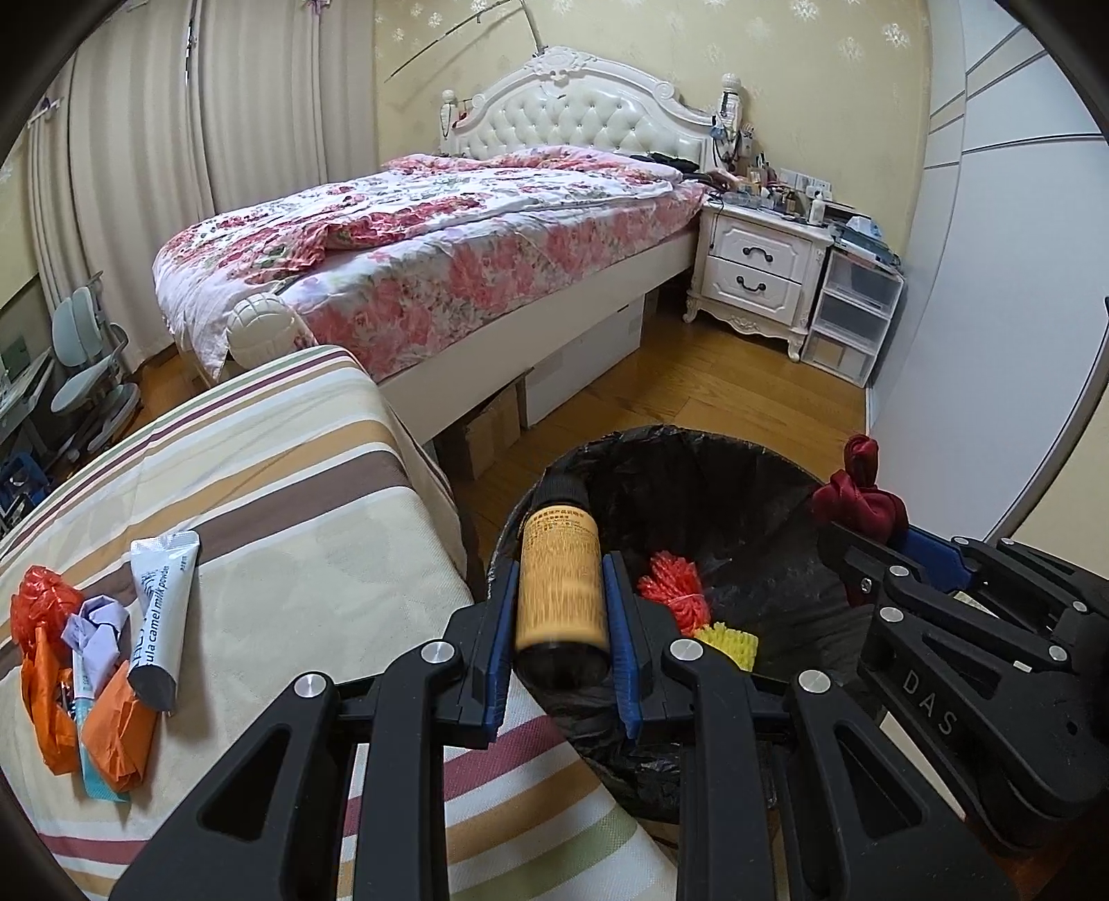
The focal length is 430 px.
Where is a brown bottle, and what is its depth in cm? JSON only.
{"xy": [560, 608], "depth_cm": 9.7}
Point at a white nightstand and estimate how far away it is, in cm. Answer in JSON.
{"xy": [756, 276], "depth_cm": 140.8}
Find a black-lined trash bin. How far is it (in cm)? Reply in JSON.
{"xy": [718, 502], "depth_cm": 33.4}
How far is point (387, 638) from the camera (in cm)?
13.5
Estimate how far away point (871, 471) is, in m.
0.128
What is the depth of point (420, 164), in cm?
175.6
